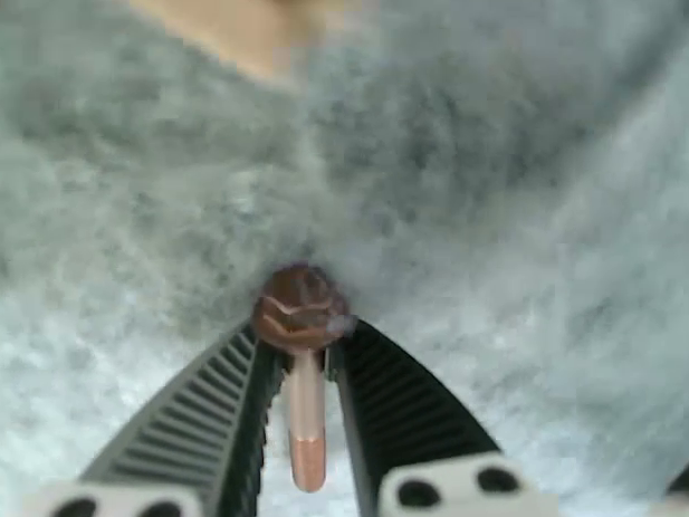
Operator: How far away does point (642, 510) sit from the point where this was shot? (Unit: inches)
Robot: 9.0 in
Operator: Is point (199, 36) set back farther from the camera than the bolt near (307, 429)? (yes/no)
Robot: No
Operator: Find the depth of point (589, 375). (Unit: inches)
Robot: 6.1 in
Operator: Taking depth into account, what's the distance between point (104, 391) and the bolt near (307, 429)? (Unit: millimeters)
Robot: 49 mm
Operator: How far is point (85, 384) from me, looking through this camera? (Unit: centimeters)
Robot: 11.2 cm
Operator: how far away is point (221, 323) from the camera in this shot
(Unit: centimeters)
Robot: 11.3 cm
